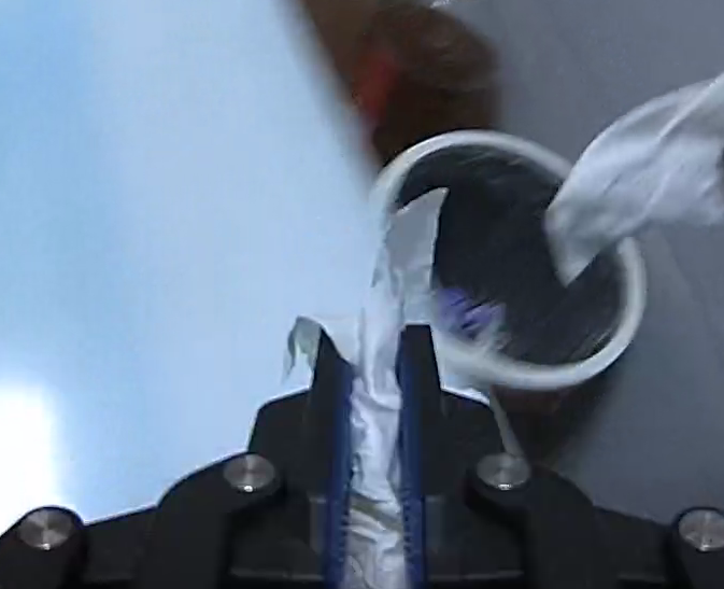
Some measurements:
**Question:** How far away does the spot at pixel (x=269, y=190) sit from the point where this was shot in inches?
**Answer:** 9.8 in.

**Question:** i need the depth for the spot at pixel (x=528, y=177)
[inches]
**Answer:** 23.8 in.

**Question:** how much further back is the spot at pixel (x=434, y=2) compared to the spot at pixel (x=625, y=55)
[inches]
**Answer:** 5.6 in.

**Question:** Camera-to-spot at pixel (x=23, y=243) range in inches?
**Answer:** 8.3 in.

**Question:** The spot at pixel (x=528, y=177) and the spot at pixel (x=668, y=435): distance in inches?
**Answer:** 11.0 in.

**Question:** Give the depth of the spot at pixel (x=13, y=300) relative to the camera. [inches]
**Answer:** 7.8 in.

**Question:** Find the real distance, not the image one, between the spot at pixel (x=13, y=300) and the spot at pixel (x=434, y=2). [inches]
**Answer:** 25.6 in.

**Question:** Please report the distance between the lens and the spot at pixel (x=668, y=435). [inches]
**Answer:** 21.7 in.

